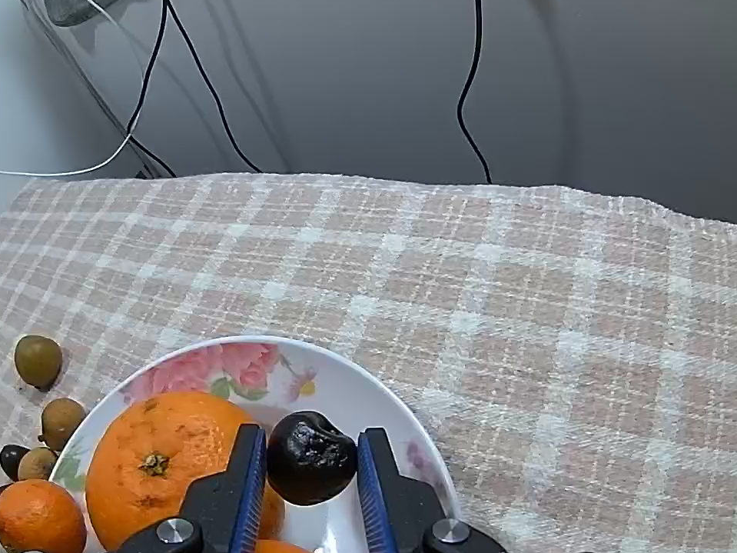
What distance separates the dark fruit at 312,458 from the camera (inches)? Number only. 4.6
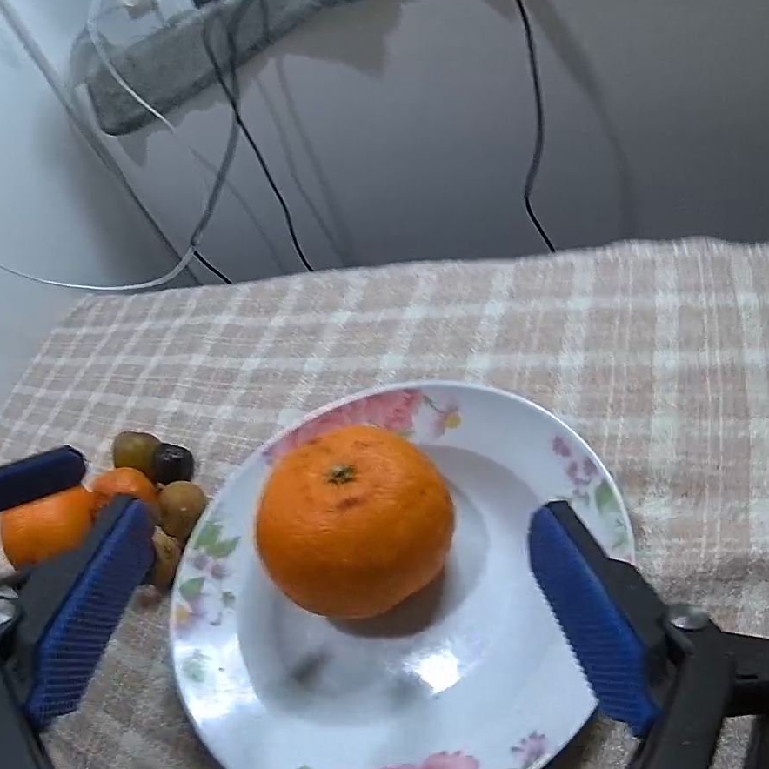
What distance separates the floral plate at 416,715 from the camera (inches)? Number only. 6.2
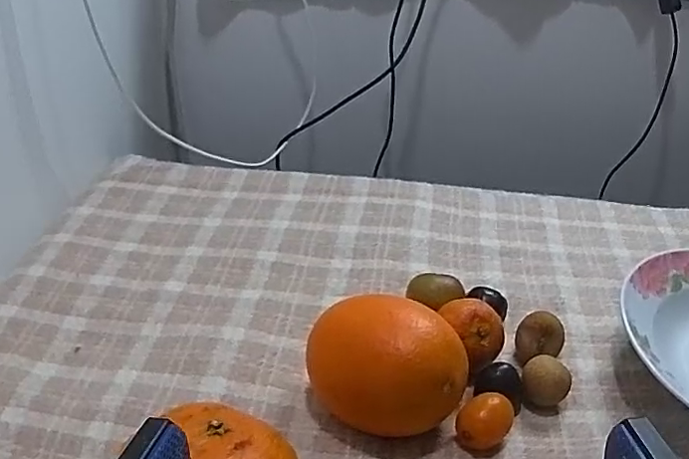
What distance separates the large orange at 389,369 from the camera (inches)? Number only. 9.8
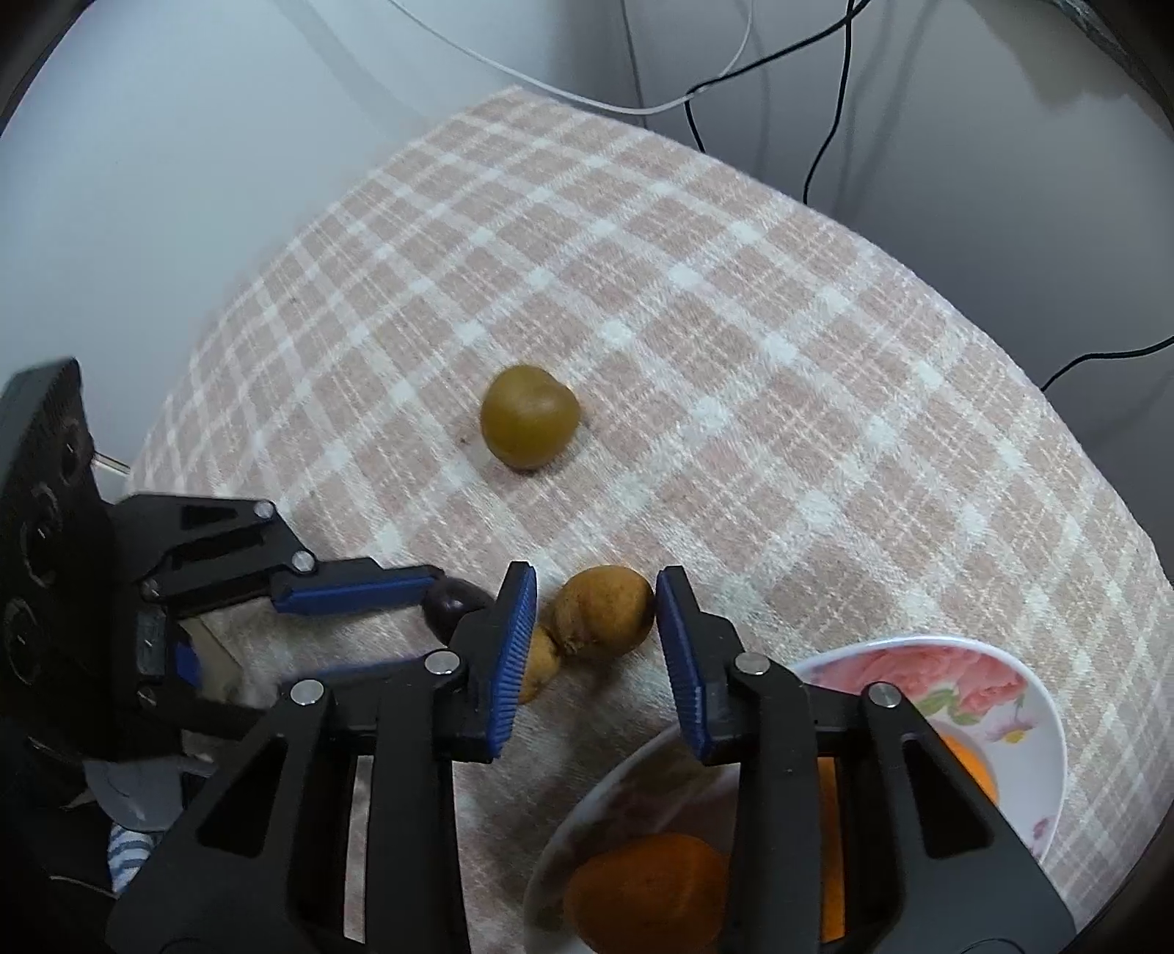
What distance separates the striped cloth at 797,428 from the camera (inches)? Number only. 5.6
